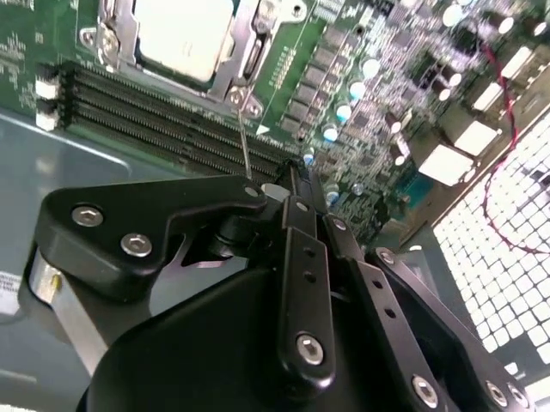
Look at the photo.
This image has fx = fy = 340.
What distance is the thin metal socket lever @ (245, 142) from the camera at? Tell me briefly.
About 210 millimetres.
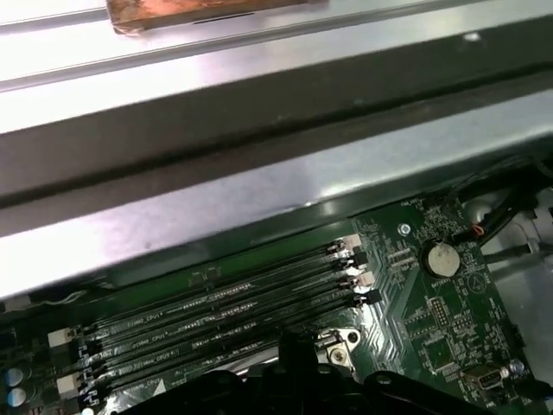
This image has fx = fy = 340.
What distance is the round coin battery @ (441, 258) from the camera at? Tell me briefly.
About 200 millimetres.
